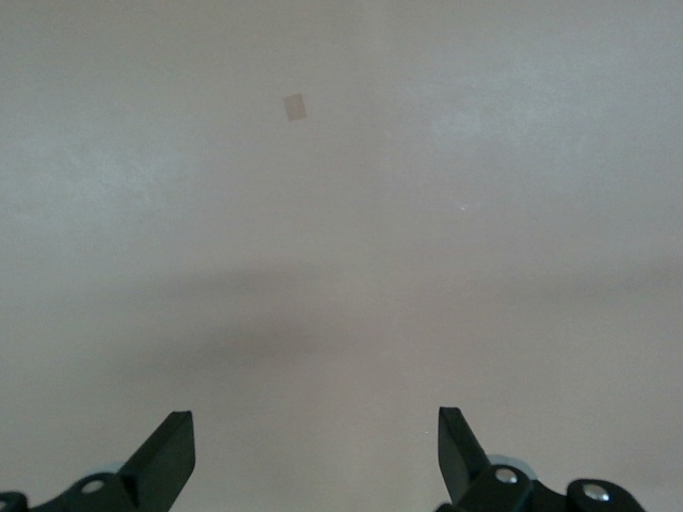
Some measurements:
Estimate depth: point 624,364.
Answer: 21.7 in
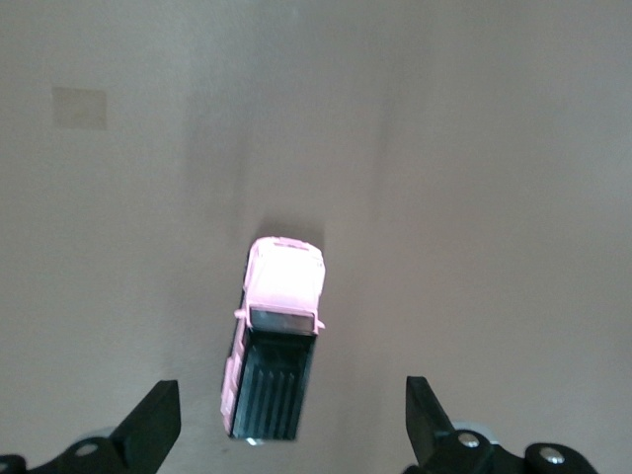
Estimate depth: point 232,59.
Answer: 9.7 in
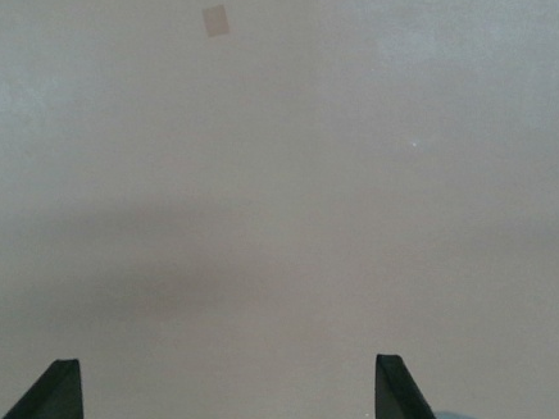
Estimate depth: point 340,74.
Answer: 20.2 in
